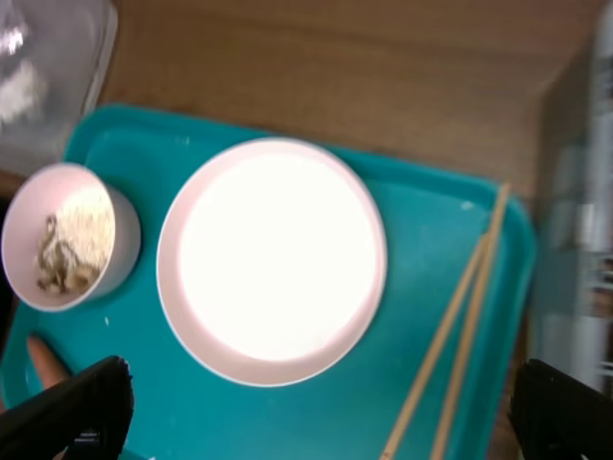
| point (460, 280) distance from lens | 29 centimeters |
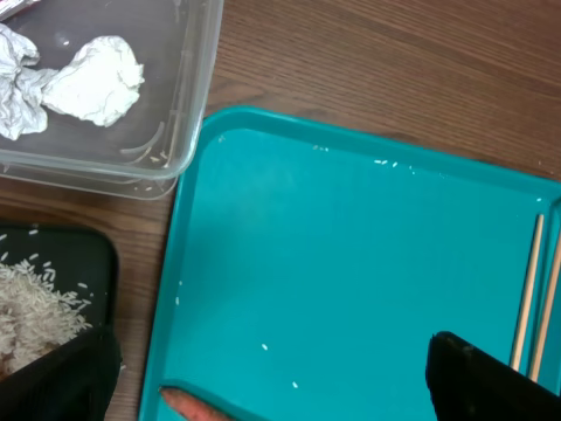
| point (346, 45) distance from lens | 34 centimeters |
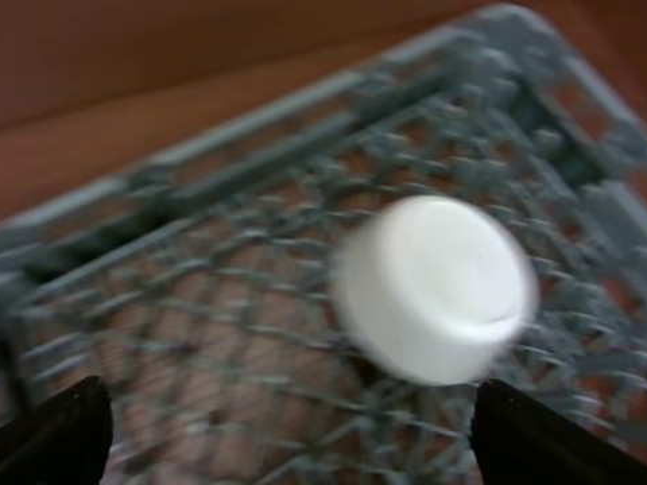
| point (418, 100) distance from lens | 40 centimeters |
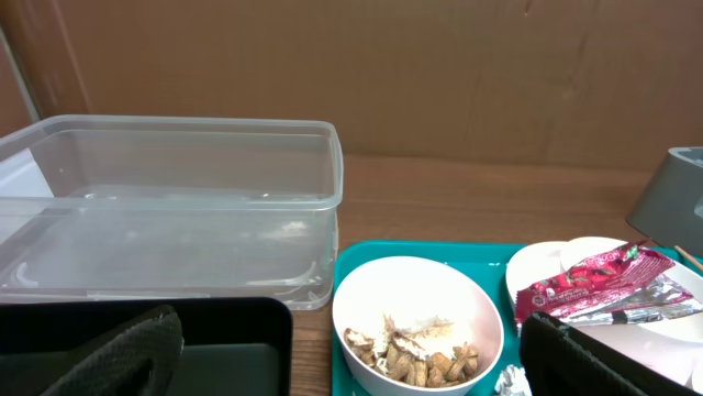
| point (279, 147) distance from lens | 43 centimeters |
